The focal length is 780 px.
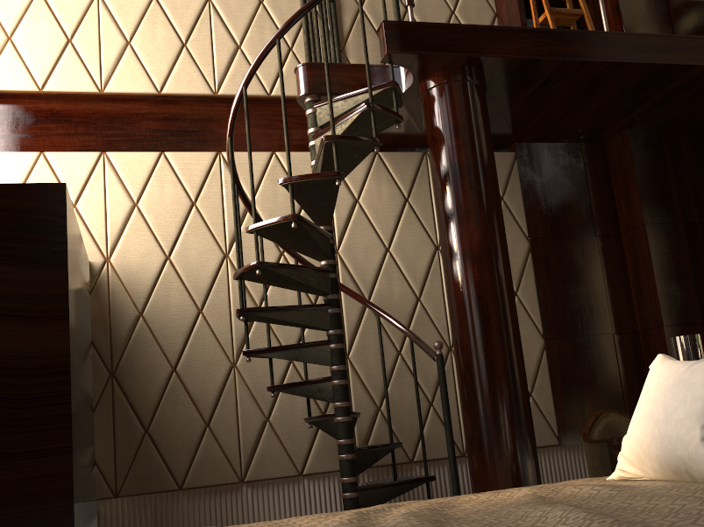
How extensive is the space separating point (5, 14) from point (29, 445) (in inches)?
102

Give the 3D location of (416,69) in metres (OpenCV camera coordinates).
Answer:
(0.30, -0.91, 3.66)

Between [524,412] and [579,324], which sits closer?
[524,412]

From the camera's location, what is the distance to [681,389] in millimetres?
1661

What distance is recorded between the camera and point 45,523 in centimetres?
255

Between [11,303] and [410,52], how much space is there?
1980 mm

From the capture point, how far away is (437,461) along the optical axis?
4.19 metres

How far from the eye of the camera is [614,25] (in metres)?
4.72

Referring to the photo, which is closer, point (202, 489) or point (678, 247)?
point (202, 489)

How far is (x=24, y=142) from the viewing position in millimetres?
4124

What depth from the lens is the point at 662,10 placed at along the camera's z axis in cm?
474

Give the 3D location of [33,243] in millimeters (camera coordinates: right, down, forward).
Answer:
(-1117, -69, 2748)

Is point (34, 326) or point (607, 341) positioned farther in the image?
point (607, 341)

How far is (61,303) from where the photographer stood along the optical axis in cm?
272

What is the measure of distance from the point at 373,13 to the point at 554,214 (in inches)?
64.9

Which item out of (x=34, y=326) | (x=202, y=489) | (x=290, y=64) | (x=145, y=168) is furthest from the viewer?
(x=290, y=64)

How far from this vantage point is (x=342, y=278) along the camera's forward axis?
4.28 metres

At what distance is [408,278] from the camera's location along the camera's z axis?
4386mm

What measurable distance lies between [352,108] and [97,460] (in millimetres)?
2101

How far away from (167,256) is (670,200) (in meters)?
2.96

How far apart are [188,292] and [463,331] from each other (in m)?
1.49

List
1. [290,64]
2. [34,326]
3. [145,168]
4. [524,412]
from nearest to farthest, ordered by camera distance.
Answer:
[34,326], [524,412], [145,168], [290,64]

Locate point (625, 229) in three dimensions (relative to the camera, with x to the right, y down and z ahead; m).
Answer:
(1.68, -0.21, 4.76)
